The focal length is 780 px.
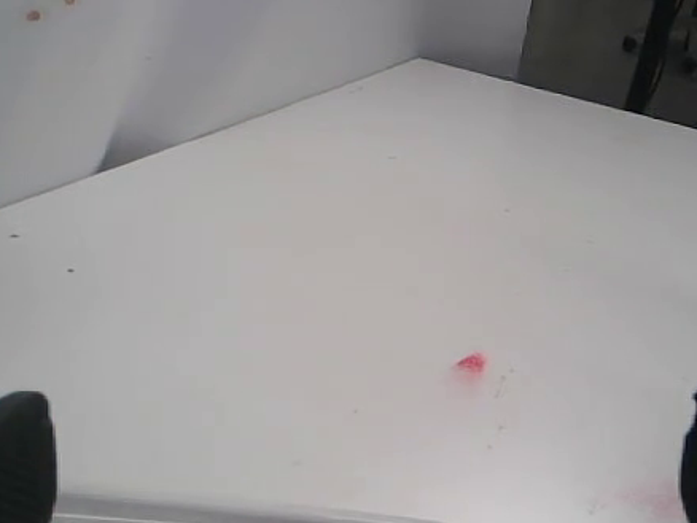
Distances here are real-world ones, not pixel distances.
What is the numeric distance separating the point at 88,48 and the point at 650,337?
0.369 metres

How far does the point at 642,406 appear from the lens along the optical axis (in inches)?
14.84

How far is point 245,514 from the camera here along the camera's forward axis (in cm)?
28.3

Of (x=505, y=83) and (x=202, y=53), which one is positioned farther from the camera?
(x=505, y=83)

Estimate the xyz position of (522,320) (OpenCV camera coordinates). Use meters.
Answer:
(0.096, 0.033, 0.431)

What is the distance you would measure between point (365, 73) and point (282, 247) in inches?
14.26

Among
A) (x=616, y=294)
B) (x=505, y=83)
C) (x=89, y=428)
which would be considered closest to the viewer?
(x=89, y=428)

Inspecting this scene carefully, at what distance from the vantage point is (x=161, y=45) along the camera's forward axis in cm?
53.1

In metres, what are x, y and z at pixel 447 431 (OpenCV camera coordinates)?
(0.044, 0.075, 0.345)

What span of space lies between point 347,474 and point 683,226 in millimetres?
368

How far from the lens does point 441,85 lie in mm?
809

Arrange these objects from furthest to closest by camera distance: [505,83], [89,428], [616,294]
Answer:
[505,83] → [616,294] → [89,428]

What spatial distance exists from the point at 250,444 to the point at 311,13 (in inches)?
17.45

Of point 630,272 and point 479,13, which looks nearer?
point 630,272

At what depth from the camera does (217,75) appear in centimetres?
59.4

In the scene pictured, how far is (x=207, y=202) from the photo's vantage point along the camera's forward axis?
510 mm

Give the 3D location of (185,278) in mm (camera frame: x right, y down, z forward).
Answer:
(-89, 10, 428)

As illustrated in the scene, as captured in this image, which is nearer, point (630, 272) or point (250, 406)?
point (250, 406)

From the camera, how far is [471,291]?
452mm

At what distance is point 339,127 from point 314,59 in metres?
0.078

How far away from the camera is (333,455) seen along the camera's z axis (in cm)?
32.3

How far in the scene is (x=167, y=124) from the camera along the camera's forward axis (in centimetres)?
57.1

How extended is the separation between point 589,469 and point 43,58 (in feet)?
1.196
